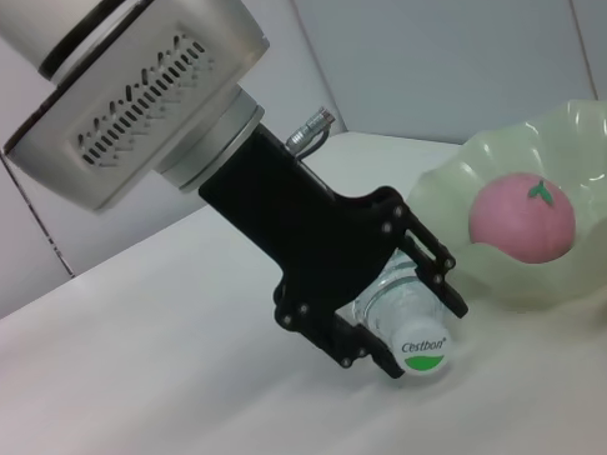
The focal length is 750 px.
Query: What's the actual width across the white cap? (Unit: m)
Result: About 0.030 meters, judging by the image.
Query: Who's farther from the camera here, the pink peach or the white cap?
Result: The more distant is the pink peach.
